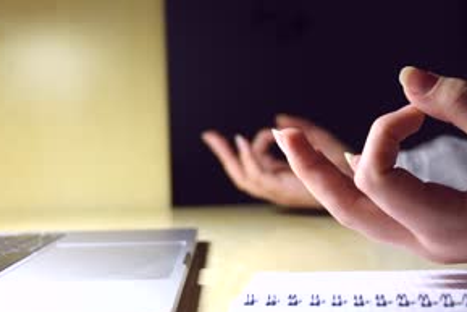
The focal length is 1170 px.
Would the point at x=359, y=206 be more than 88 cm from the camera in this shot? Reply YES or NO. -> NO.
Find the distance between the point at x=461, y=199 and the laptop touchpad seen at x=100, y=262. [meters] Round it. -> 0.18 m.
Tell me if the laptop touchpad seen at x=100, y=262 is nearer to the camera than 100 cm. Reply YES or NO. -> YES.
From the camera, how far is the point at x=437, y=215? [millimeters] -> 480 mm.
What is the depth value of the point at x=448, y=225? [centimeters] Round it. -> 48 cm.
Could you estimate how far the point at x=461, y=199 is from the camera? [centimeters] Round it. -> 48 cm.
